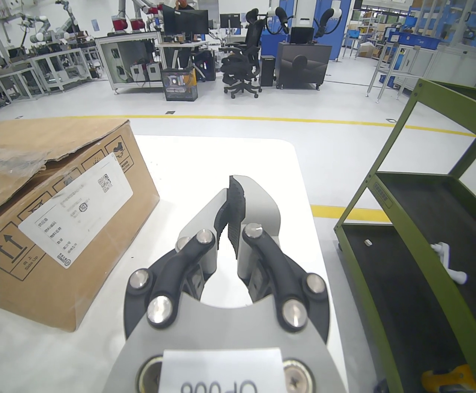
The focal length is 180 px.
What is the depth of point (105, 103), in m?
2.764
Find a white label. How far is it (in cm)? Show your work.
Pixel: (73, 213)
Edges: (41, 248), (118, 162)
Span in the image = √((118 - 41)² + (248 - 162)²) = 115 px
Real span ≈ 12.6 cm
Distance = focal length × real span / span in the image = 180 × 12.6 / 115 = 19.7 cm
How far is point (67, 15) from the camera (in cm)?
358.9
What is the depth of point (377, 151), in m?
1.576
